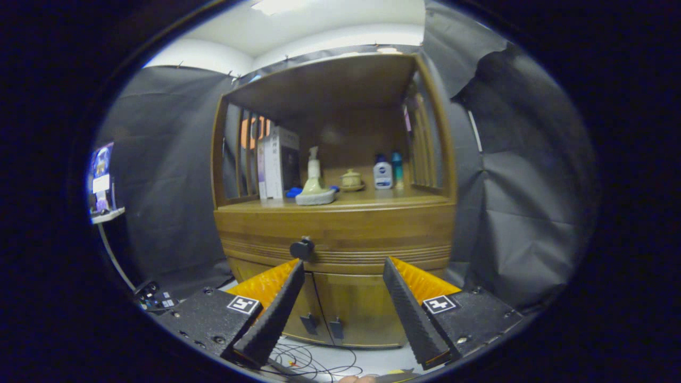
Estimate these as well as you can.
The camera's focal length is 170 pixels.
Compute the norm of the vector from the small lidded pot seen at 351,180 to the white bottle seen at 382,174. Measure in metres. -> 0.112
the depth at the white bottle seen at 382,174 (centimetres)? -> 57.9
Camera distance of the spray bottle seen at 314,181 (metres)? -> 0.347
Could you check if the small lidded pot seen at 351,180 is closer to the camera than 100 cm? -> yes
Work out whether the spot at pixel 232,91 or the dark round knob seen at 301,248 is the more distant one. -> spot at pixel 232,91
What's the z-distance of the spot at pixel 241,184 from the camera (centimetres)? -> 46.4
